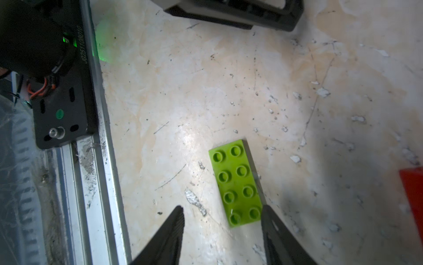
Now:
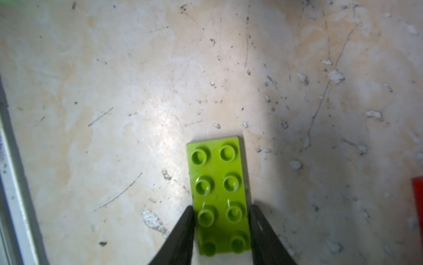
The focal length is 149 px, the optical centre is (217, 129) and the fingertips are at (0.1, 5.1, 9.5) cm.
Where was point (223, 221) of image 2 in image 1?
[241, 198]
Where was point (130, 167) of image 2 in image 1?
[178, 160]
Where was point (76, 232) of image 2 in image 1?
[143, 204]
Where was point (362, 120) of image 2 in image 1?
[348, 124]
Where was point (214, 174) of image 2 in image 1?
[230, 168]
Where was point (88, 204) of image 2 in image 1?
[151, 185]
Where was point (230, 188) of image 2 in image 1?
[241, 174]
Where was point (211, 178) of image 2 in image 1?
[228, 171]
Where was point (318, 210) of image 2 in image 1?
[316, 195]
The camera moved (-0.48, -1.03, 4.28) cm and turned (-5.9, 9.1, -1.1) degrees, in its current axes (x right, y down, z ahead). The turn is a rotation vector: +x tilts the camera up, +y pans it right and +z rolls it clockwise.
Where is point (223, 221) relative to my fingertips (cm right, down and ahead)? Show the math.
Match in image 1: (241, 198)
Lens distortion: small
Without the rotation = (241, 198) rotated by (5.9, -9.1, 1.1) degrees = (216, 180)
Shift in y = 180 - 221 = -41 px
Pixels from centre = 180 - 129 = 51 px
Depth = (focal length * move down - pixels from centre * move ahead) / shift = (149 * (-1.03) - 51 * 4.28) / (-41) = (-153.47 - 218.28) / (-41) = -371.75 / (-41) = 9.1 cm
Right of the camera ≈ 0.3 cm
Down from the camera ≈ 5.3 cm
Offset = (right, down, depth) - fingertips = (0.3, 5.3, 9.1) - (0.1, 5.1, 9.5) = (0.2, 0.2, -0.4) cm
Between the fingers? yes
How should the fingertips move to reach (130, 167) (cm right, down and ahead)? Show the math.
Match in image 1: (178, 160)
Lens distortion: small
Without the rotation = (178, 160) rotated by (5.9, -9.1, 1.1) degrees = (152, 145)
Shift in x = 152 - 130 = 22 px
Pixels from centre = 152 - 217 = -65 px
Depth = (focal length * move right - pixels from centre * move ahead) / shift = (149 * (-0.48) - (-65) * 4.28) / 22 = (-71.52 - (-278.2)) / 22 = 206.68 / 22 = 9.4 cm
Right of the camera = (x - centre x) * depth / focal length = (130 - 217) * 9.4 / 149 = -5.5 cm
Down from the camera = (y - centre y) * depth / focal length = (167 - 129) * 9.4 / 149 = 2.4 cm
Offset = (right, down, depth) - fingertips = (-5.5, 2.4, 9.4) - (0.1, 5.1, 9.5) = (-5.6, -2.7, -0.1) cm
Between the fingers? no
